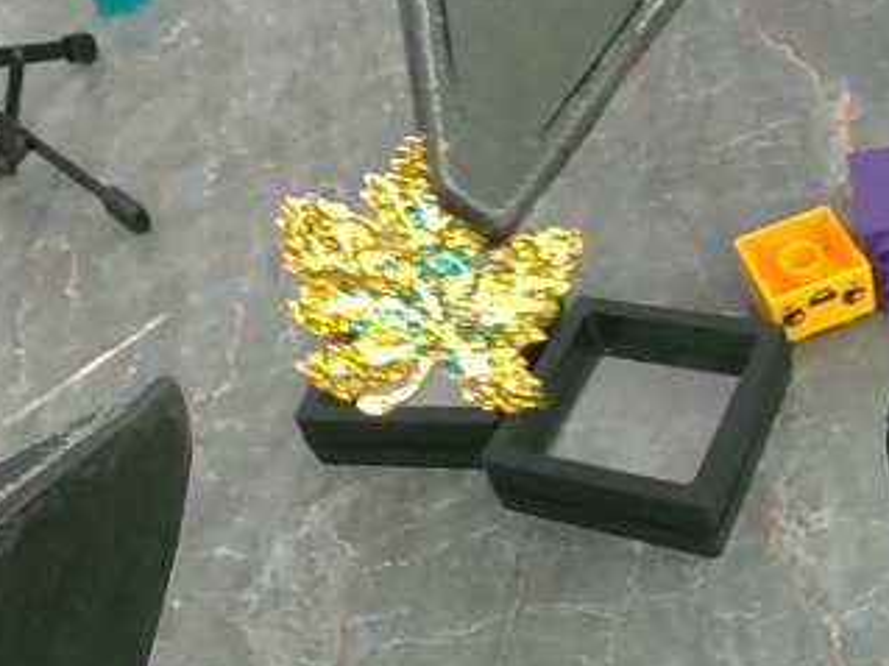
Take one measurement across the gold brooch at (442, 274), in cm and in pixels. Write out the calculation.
Real span ≈ 3.9 cm
Edge pixels: (297, 278), (573, 271)
Span in the image = sqrt((573 - 297)^2 + (278 - 271)^2) = 276 px
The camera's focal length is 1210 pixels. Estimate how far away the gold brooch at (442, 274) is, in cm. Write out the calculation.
Depth = focal length * real span / span in the image = 1210 * 3.9 / 276 = 17.1 cm
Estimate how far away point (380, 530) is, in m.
0.359
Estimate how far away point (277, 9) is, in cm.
63.5
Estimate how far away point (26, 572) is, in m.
0.101
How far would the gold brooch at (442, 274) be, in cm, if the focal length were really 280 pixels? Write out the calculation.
Depth = focal length * real span / span in the image = 280 * 3.9 / 276 = 4.0 cm
